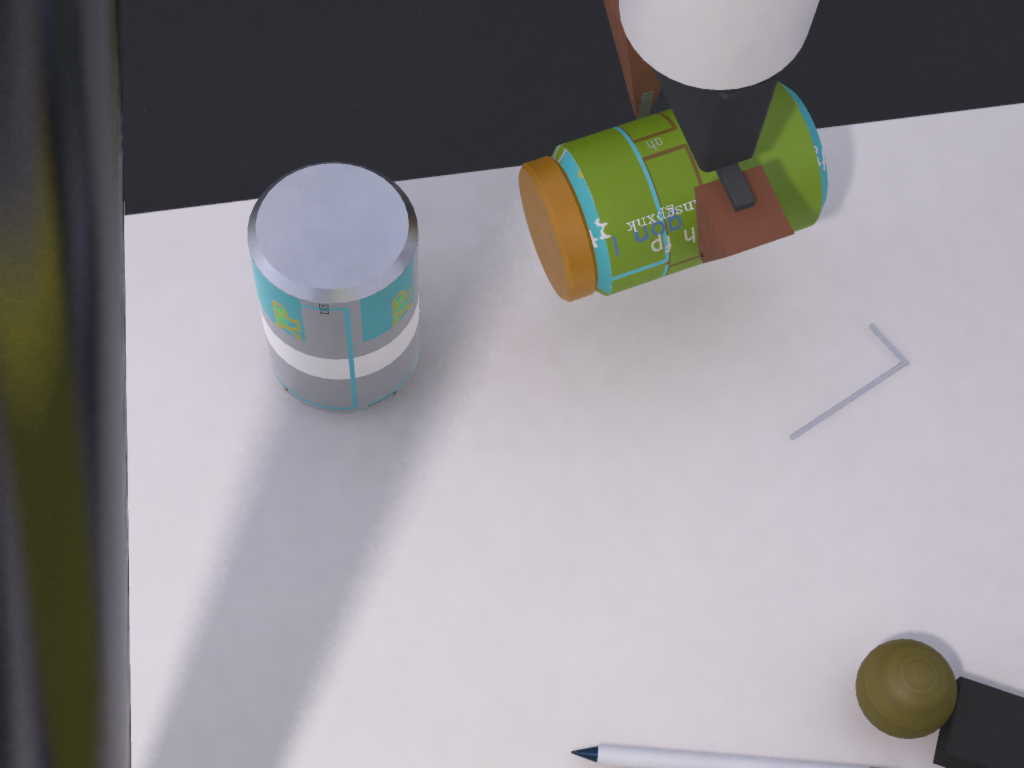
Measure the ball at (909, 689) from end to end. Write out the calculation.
True span ≈ 4.1 cm
Endpoints: (856, 689), (956, 689)
Span in the image = 956 - 856 = 100 px
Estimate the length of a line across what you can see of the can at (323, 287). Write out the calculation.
True span ≈ 7.1 cm
Endpoints: (256, 288), (418, 287)
Span in the image = √((418 - 256)² + (288 - 287)²) = 162 px
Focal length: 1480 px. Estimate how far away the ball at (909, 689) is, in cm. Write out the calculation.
Distance from the camera = focal length · true span / span in the image = 1480 · 4.1 / 100 = 60.7 cm
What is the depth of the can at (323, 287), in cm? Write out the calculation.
Distance from the camera = focal length · true span / span in the image = 1480 · 7.1 / 162 = 64.9 cm
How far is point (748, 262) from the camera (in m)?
0.774
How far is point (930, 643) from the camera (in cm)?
67.7
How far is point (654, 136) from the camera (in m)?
0.673
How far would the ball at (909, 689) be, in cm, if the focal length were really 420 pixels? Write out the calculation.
Distance from the camera = focal length · true span / span in the image = 420 · 4.1 / 100 = 17.2 cm
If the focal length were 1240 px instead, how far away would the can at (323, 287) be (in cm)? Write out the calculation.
Distance from the camera = focal length · true span / span in the image = 1240 · 7.1 / 162 = 54.3 cm
